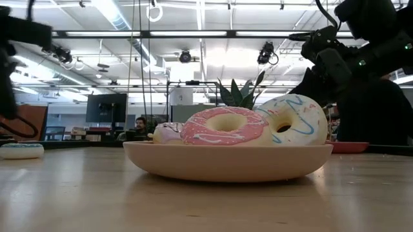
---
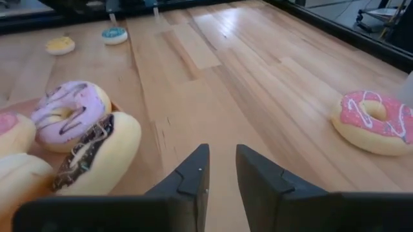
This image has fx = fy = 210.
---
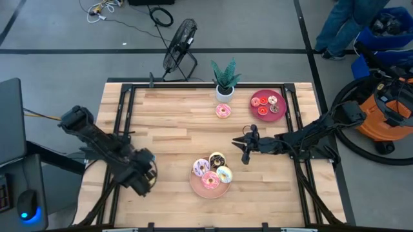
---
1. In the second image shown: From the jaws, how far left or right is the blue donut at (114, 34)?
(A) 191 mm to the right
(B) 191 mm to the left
B
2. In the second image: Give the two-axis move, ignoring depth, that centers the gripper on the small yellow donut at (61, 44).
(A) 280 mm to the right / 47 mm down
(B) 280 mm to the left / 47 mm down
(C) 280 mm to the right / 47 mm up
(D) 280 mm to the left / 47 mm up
D
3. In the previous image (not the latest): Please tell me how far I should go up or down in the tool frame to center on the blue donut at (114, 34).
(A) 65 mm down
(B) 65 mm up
B
